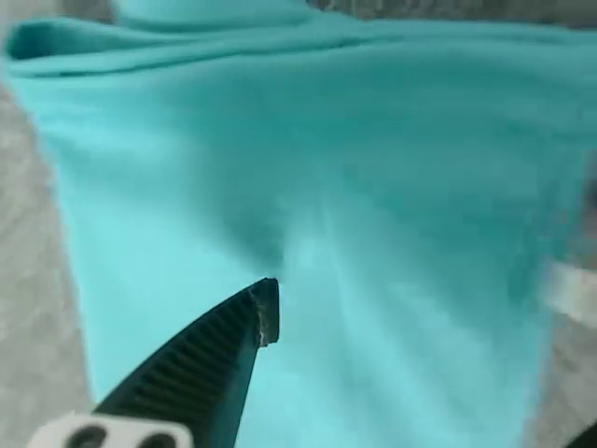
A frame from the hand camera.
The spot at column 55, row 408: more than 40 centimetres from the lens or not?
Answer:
no
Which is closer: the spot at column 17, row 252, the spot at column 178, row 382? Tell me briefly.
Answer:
the spot at column 178, row 382
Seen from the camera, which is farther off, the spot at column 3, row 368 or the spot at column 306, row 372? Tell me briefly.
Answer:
The spot at column 3, row 368.
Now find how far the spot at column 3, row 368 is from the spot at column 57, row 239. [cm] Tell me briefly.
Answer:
Roughly 7.6 centimetres in a straight line.
